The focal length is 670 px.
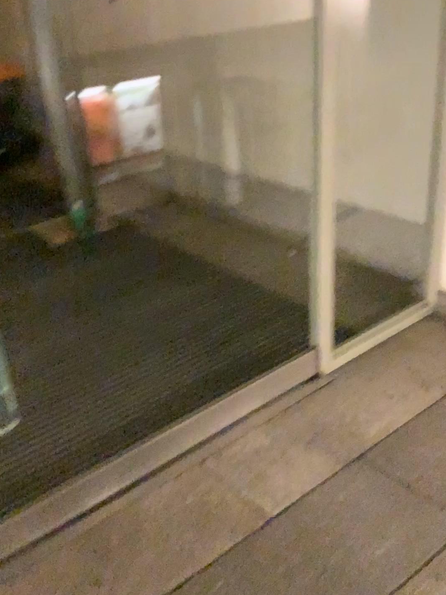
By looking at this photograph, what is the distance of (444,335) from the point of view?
2597 mm

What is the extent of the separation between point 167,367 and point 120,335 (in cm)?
32

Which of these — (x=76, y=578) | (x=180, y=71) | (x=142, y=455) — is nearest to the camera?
(x=76, y=578)

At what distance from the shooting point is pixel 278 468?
2.00m

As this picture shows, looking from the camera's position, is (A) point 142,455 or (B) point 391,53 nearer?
(A) point 142,455

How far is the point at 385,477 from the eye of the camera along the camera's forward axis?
6.37 ft

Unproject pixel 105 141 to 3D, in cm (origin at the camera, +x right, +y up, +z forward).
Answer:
(-75, 99, 425)

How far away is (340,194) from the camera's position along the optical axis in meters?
3.06

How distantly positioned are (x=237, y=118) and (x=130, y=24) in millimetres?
902

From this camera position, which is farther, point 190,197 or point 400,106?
point 190,197

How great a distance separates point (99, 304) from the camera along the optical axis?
2992 millimetres

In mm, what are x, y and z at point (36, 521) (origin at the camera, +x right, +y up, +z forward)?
(-485, -580, 1782)

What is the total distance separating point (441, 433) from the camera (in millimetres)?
2083

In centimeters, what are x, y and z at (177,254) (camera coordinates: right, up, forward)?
(-23, 22, 345)

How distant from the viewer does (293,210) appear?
3430mm

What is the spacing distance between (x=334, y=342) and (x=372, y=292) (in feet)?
1.46

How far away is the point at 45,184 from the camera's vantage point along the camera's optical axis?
15.1 feet

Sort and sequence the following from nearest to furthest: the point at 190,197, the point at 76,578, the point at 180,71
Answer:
the point at 76,578 → the point at 180,71 → the point at 190,197

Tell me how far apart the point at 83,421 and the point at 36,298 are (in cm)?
97

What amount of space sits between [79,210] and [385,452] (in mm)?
2311

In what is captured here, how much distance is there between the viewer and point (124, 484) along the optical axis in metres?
1.95

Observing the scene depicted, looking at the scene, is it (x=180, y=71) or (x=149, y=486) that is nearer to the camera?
(x=149, y=486)

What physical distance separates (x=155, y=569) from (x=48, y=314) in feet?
4.84
